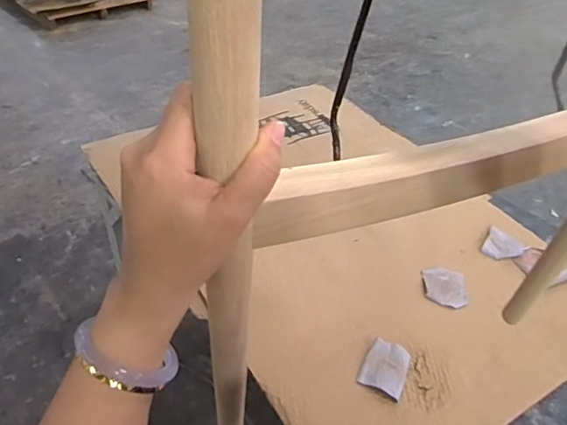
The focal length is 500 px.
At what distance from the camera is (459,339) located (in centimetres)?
116.6

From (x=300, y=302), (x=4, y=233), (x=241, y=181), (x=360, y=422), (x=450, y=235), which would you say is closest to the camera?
(x=241, y=181)

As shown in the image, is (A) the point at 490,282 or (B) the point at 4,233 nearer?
(A) the point at 490,282

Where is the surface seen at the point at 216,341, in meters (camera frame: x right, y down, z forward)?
(-0.061, 0.118, 0.460)

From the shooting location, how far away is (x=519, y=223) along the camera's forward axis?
152.7 centimetres

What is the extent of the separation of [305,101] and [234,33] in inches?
70.48

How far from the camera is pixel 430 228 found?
4.970 feet

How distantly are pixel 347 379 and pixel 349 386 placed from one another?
0.018 metres

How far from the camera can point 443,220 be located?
1.551 m

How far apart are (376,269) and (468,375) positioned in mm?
362

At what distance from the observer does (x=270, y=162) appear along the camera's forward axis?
0.291 m

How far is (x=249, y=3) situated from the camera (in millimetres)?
228

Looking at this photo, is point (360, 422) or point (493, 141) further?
point (360, 422)

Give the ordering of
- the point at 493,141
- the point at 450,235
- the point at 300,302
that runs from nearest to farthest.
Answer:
1. the point at 493,141
2. the point at 300,302
3. the point at 450,235

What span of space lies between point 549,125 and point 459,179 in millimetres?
98

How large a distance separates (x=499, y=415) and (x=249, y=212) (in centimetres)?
96.3

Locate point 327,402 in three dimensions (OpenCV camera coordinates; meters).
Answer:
(0.090, 0.387, 1.026)

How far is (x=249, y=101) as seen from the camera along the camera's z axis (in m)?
0.266

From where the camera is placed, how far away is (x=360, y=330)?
3.900 ft

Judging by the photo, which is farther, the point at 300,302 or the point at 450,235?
the point at 450,235

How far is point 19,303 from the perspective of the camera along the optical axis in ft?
6.384

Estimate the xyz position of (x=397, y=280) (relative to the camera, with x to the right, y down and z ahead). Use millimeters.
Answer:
(302, 180, 1334)

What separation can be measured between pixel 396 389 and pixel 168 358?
0.818m
